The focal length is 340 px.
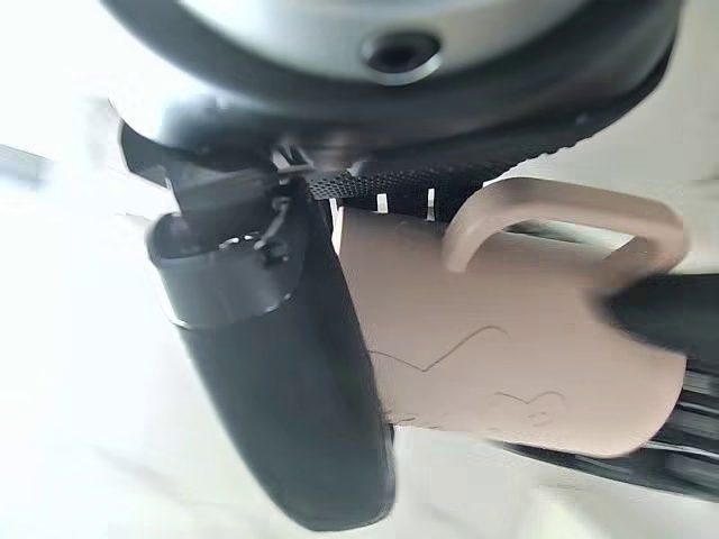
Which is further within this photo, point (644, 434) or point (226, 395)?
point (644, 434)

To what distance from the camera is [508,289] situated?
0.295 ft

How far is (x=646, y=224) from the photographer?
0.076 metres

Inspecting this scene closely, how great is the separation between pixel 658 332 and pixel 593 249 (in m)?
0.026

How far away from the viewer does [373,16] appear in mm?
41

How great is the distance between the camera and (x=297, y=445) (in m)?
0.073

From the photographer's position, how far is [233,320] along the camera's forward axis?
60 millimetres

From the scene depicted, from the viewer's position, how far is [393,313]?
87 mm

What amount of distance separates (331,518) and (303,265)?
0.063 metres

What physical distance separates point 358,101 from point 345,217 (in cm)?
4.5

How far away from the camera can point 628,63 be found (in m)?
0.045

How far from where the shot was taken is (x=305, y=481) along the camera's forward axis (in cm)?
7.7

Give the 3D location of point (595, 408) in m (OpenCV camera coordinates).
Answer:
(0.064, 0.034, 0.092)

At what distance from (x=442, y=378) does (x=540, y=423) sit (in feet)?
0.102

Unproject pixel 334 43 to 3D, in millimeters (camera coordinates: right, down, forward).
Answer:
(-3, -30, 42)

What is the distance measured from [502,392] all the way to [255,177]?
82mm

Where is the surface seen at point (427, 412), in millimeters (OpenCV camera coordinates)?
(19, 36, 94)

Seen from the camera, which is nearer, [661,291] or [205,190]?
[205,190]

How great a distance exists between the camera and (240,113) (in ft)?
0.161

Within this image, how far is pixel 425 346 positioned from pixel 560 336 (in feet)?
0.118

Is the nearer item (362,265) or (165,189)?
(165,189)
